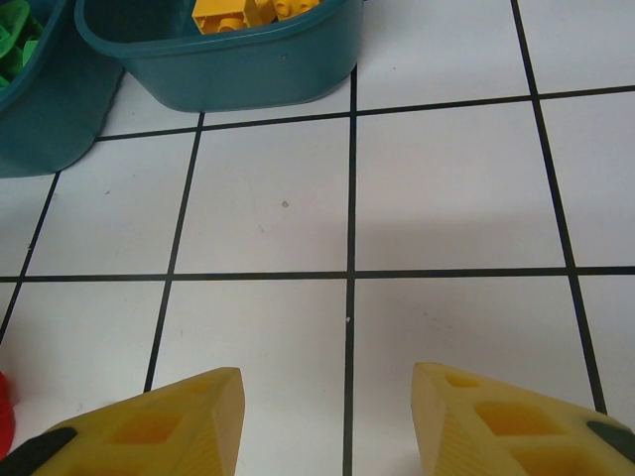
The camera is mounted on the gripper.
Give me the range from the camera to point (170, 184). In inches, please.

The camera is 9 in from point (170, 184).

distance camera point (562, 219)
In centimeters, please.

18 cm.

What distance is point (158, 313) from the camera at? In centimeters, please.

Somewhere near 21 cm.

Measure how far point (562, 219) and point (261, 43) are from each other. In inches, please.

7 in or so.

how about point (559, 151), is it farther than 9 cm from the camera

Yes

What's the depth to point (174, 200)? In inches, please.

Its depth is about 9 in.

